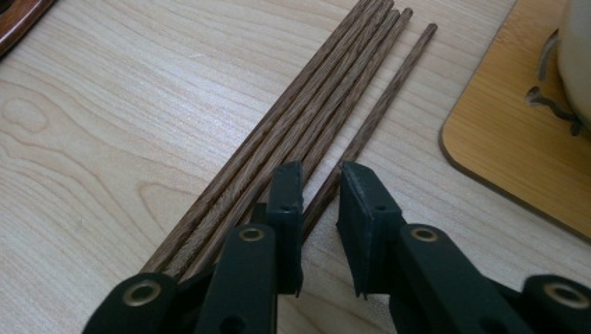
Operator: How much distance lies between the bamboo coaster at 515,139 and the surface at 286,256, point to point, in inches?
Robot: 4.1
Operator: Compared to the surface at 360,176, how much farther from the lens is the bamboo coaster at 515,139, in inches?
Robot: 1.2
Operator: Using depth, how far is the surface at 105,130 from the surface at 191,160, in inches?
Robot: 1.6
Operator: Give me the depth of the surface at 109,42. Measure in inches.
Robot: 5.6
Operator: How far do you reckon the surface at 540,260 is from the surface at 109,42, in inches?
Robot: 7.9
Operator: Say which is nearer to the lens: the surface at 286,256 or the surface at 540,260.
Robot: surface at 286,256
Operator: From where this photo was taken, how far away is the surface at 191,160, in inches?
Robot: 4.8
Operator: How far off is the surface at 105,130 from whoever took this picture, in inches?
Robot: 5.0
